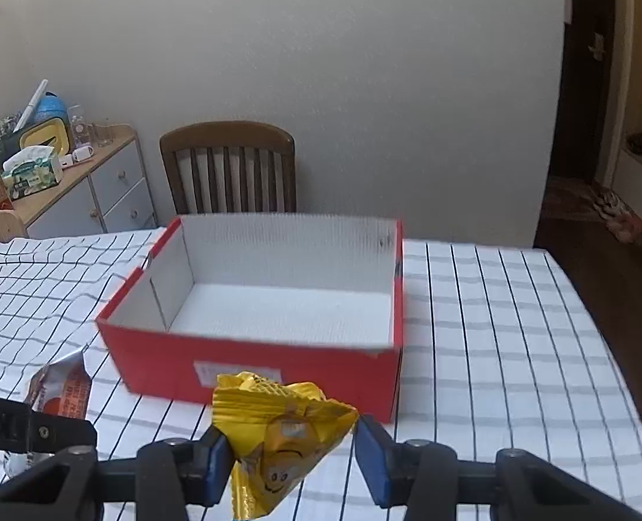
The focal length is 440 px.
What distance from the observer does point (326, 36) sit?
1066 mm

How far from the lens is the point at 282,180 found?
1218 millimetres

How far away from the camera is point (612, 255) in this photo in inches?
77.23

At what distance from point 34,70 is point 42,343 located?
44.12 inches

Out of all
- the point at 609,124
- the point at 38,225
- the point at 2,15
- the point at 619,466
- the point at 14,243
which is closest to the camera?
the point at 619,466

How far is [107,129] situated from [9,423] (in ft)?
4.194

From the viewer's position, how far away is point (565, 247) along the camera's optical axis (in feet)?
6.638

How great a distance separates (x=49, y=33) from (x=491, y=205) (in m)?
1.490

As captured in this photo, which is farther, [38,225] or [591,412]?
[38,225]

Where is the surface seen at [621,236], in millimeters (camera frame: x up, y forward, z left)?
(198, 2079, -1714)

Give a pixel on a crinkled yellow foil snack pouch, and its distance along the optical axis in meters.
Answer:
(280, 450), 0.122 meters

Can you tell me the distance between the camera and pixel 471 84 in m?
1.094

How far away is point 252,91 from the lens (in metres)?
1.167

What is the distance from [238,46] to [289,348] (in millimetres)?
1035

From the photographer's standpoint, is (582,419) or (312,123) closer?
(582,419)

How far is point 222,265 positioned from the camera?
553mm

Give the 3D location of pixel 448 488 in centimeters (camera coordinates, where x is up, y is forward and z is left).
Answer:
(-4.2, 7.1, -2.5)

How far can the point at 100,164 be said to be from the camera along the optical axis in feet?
3.425
